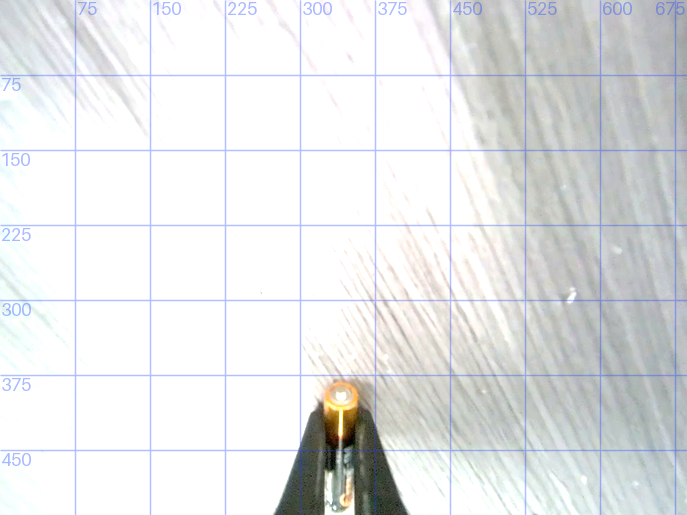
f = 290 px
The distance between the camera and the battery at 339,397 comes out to 3.4 inches.
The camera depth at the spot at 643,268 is 3.0 inches.
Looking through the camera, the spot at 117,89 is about 2.7 inches away.
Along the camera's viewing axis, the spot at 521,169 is 2.8 inches out.
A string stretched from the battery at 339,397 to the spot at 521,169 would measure 3.0 inches.
